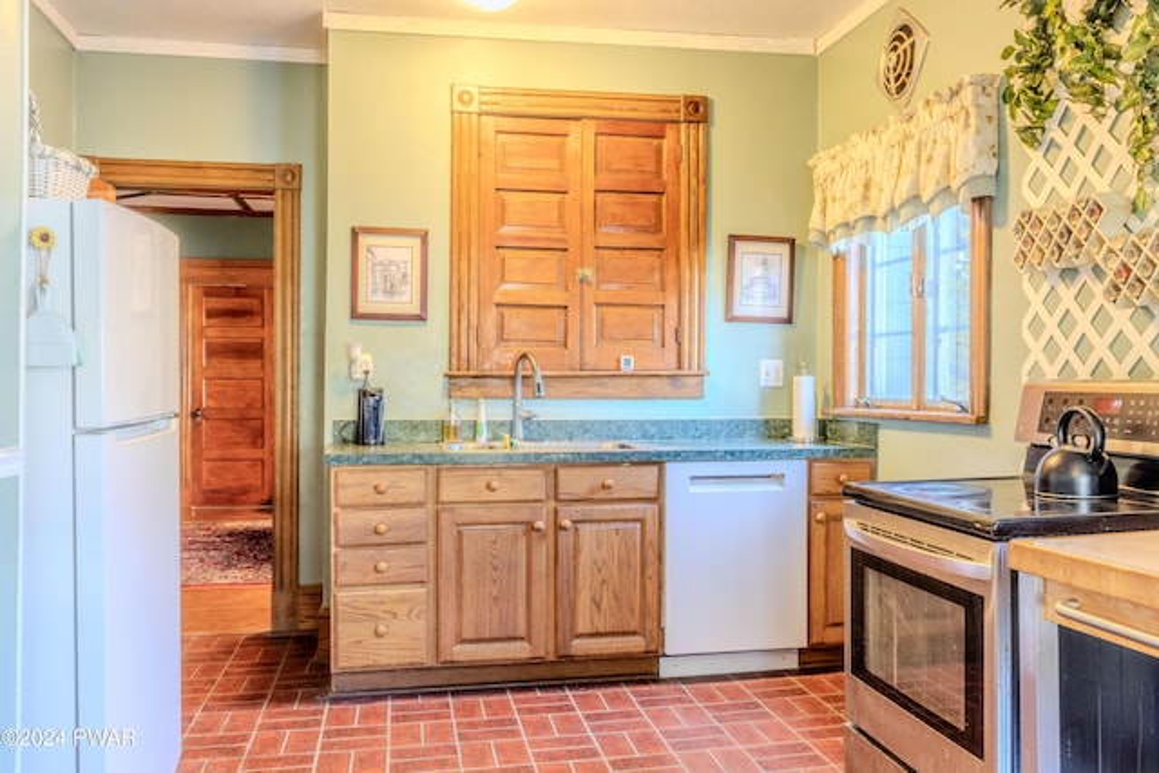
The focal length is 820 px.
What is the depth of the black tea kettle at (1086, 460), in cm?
180.5
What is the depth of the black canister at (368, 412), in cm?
317.0
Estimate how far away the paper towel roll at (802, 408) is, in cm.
341.6
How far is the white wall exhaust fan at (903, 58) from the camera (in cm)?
292.8
